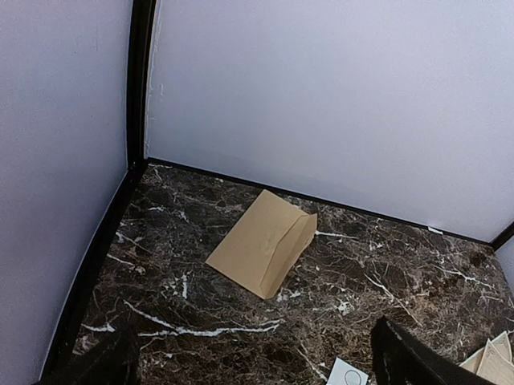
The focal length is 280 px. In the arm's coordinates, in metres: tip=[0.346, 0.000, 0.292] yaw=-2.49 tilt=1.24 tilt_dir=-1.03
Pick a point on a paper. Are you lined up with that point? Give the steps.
Paper: pixel (267, 241)
Where the gripper would land, going straight down: below the picture
Error right in the picture ≈ 0.104 m
Error up in the picture ≈ 0.260 m
Picture right, in the arm's axes = (cos(yaw), sin(yaw)) = (cos(-2.49), sin(-2.49)) = (-0.795, -0.606)
Picture up, in the arm's axes = (-sin(yaw), cos(yaw)) = (0.606, -0.795)
Move = error right * picture right + error up * picture up = 0.104 * (-0.795, -0.606) + 0.260 * (0.606, -0.795) = (0.075, -0.270) m
New position = tip + move = (0.346, 0.000) + (0.075, -0.270) = (0.421, -0.270) m
Distance to move = sqrt(0.075^2 + (-0.270)^2) = 0.280 m
Lined up (within 0.02 m)? 0.280 >= 0.02, so no
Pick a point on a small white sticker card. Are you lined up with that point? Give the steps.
Small white sticker card: pixel (343, 374)
Where the gripper would land, going straight down: below the picture
Error right in the picture ≈ 0.218 m
Error up in the picture ≈ 0.024 m
Picture right, in the arm's axes = (cos(yaw), sin(yaw)) = (cos(-2.49), sin(-2.49)) = (-0.795, -0.606)
Picture up, in the arm's axes = (-sin(yaw), cos(yaw)) = (0.606, -0.795)
Move = error right * picture right + error up * picture up = 0.218 * (-0.795, -0.606) + 0.024 * (0.606, -0.795) = (-0.159, -0.151) m
New position = tip + move = (0.346, 0.000) + (-0.159, -0.151) = (0.187, -0.151) m
Distance to move = sqrt((-0.159)^2 + (-0.151)^2) = 0.219 m
Lined up (within 0.02 m)? 0.219 >= 0.02, so no
